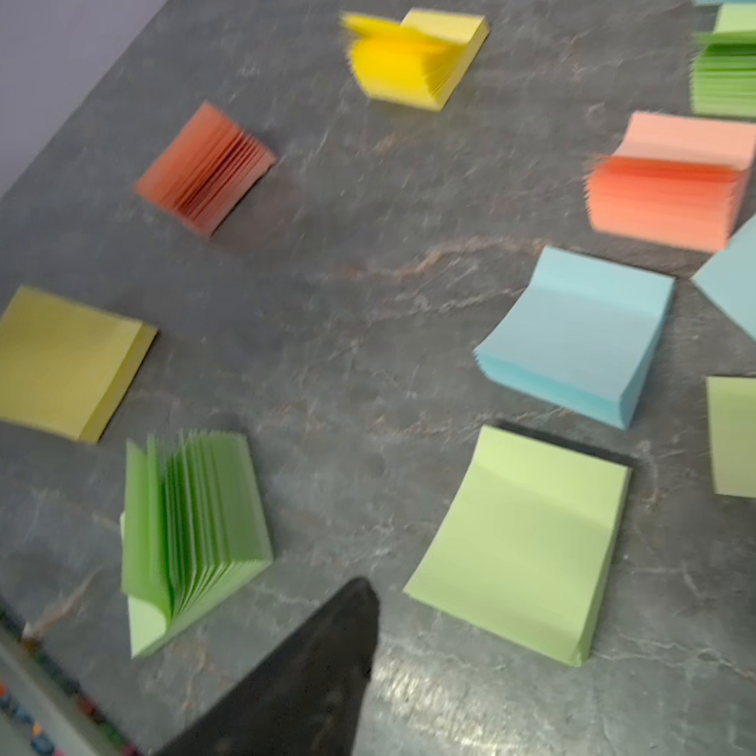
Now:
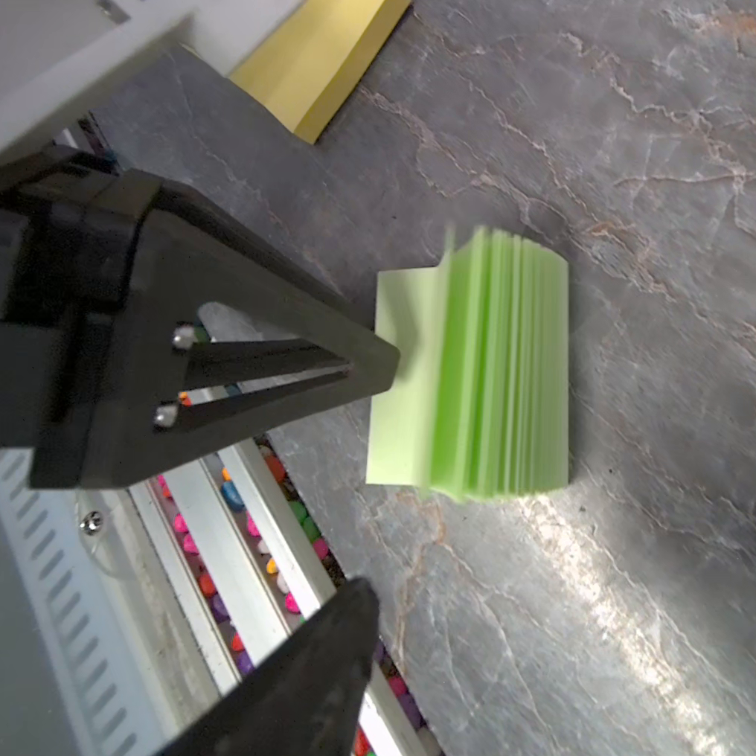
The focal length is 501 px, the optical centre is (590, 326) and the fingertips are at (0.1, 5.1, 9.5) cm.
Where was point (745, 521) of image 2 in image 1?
[388, 532]
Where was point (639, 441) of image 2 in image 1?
[324, 520]
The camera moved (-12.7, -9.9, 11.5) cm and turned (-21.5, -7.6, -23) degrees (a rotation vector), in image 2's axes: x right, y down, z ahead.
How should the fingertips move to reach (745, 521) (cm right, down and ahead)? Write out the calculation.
Same point in image 1: (388, 532)
Lens distortion: small
With the camera's turn undone = (388, 532) rotated by (21.5, 7.6, 23) degrees = (446, 261)
Shift in x = 446 - 745 = -299 px
Pixels from centre = 446 - 590 = -144 px
Depth = (focal length * move right - pixels from centre * move ahead) / shift = (501 * (-12.7) - (-144) * 11.5) / (-299) = (-6362.7 - (-1656)) / (-299) = -4706.7 / (-299) = 15.7 cm
Right of the camera: about 4.8 cm
Down from the camera: about 5.7 cm
Offset = (right, down, depth) - fingertips = (4.8, 5.7, 15.7) - (0.1, 5.1, 9.5) = (4.7, 0.6, 6.2) cm
Between the fingers? no
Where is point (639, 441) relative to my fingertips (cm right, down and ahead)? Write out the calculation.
Same point in image 1: (324, 520)
Lens distortion: small
With the camera's turn undone = (324, 520) rotated by (21.5, 7.6, 23) degrees = (397, 228)
Shift in x = 397 - 639 = -242 px
Pixels from centre = 397 - 590 = -193 px
Depth = (focal length * move right - pixels from centre * move ahead) / shift = (501 * (-12.7) - (-193) * 11.5) / (-242) = (-6362.7 - (-2219.5)) / (-242) = -4143.2 / (-242) = 17.1 cm
Right of the camera: about 1.7 cm
Down from the camera: about 3.7 cm
Offset = (right, down, depth) - fingertips = (1.7, 3.7, 17.1) - (0.1, 5.1, 9.5) = (1.6, -1.4, 7.6) cm
Between the fingers? no
